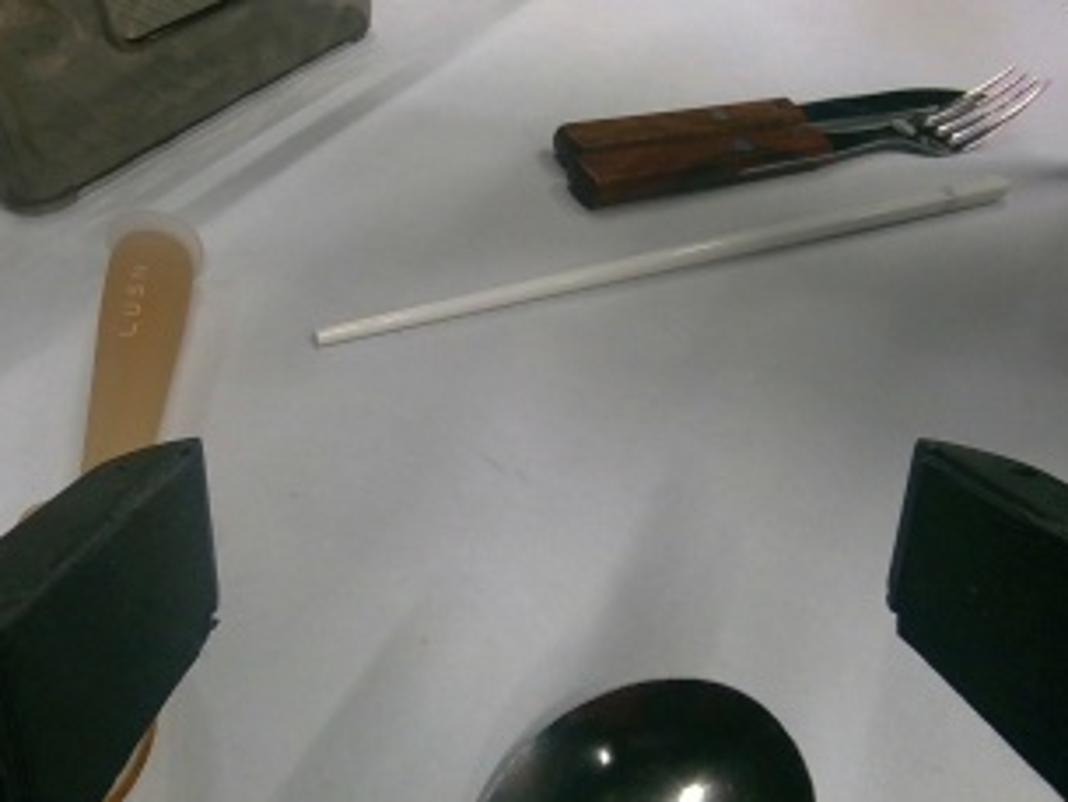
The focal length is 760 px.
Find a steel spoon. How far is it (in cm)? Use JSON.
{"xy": [660, 775], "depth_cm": 11.2}
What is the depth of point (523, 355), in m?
0.19
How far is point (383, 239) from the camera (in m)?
0.21
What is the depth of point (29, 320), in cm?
17.2
